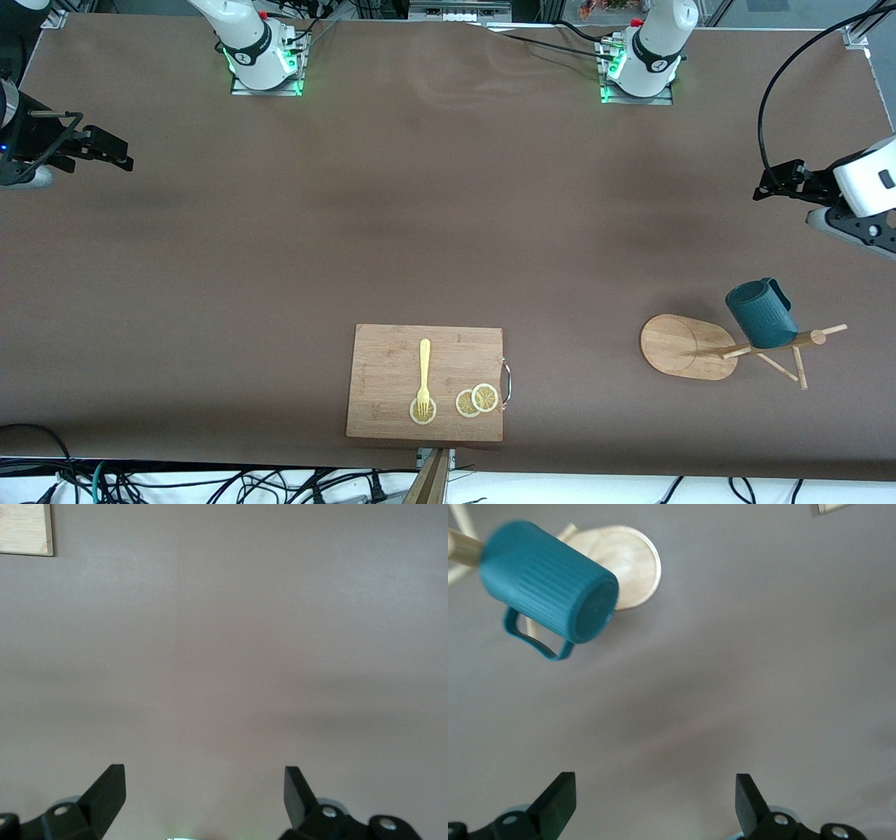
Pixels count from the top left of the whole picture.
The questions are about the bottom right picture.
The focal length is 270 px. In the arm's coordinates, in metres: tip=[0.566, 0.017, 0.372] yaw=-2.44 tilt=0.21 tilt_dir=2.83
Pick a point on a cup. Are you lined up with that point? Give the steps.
Cup: at (546, 583)
Spot straight below the gripper: (647, 657)
Gap right in the picture ≈ -0.084 m
Gap up in the picture ≈ 0.119 m
Picture right, in the arm's axes = (cos(yaw), sin(yaw)) = (cos(-2.44), sin(-2.44)) = (-0.764, -0.645)
Picture up, in the arm's axes = (-sin(yaw), cos(yaw)) = (0.645, -0.764)
Move = gap right × picture right + gap up × picture up = -0.084 × (-0.764, -0.645) + 0.119 × (0.645, -0.764) = (0.141, -0.037) m
New position = tip + move = (0.566, 0.017) + (0.141, -0.037) = (0.707, -0.020) m
Distance to move = √(0.141² + (-0.037)²) = 0.146 m
Lined up (within 0.02 m)? 0.146 ≥ 0.02, so no
